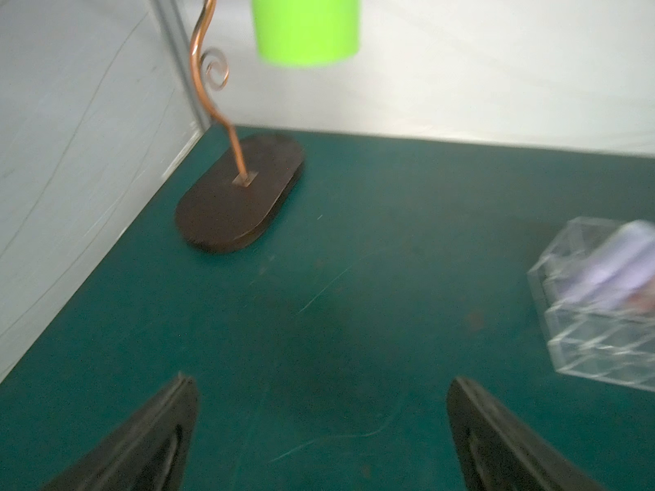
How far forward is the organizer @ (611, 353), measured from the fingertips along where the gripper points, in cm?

Around 10.0 cm

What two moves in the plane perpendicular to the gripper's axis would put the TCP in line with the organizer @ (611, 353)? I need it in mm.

240 mm to the right, 95 mm down

